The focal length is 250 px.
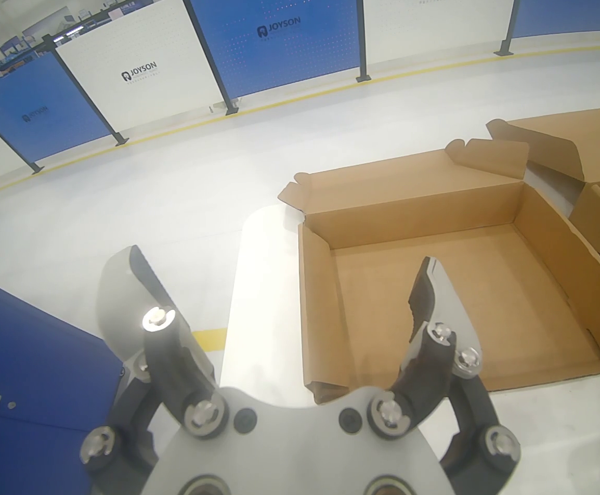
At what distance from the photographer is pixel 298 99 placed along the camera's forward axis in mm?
2696

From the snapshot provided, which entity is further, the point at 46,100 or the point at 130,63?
the point at 46,100

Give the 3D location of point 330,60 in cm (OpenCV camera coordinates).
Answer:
(32.1, -195.3, 252.9)

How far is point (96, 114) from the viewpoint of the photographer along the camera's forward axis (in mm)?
2912

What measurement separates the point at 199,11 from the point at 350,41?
1447mm

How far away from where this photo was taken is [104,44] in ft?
7.660

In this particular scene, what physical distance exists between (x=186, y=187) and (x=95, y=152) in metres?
2.237

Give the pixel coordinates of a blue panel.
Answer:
[27, 390]

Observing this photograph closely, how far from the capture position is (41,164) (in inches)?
136.24

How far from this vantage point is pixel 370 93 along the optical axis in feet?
7.928

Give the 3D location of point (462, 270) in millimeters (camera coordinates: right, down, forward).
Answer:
(222, 31, 332)

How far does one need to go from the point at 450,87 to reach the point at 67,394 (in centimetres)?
323.8

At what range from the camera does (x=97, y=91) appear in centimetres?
270.6

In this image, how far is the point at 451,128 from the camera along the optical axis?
1760mm

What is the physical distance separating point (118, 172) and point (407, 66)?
333.2cm

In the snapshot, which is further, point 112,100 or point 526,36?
point 112,100

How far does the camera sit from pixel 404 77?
97.66 inches
